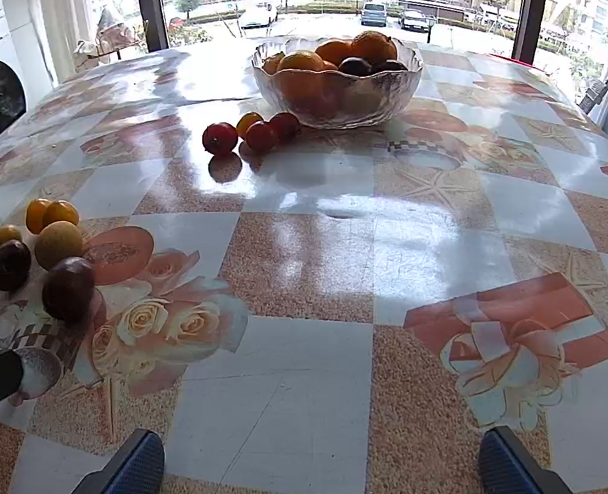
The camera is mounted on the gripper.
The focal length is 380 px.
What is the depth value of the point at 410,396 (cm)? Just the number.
11.4
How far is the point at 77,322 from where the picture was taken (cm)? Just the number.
14.5
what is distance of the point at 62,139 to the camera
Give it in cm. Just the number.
31.5
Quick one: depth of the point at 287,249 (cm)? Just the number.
16.9
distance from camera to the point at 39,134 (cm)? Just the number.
34.9
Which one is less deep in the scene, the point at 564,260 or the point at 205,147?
point at 564,260
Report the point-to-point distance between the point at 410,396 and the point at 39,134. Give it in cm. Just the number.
45.9
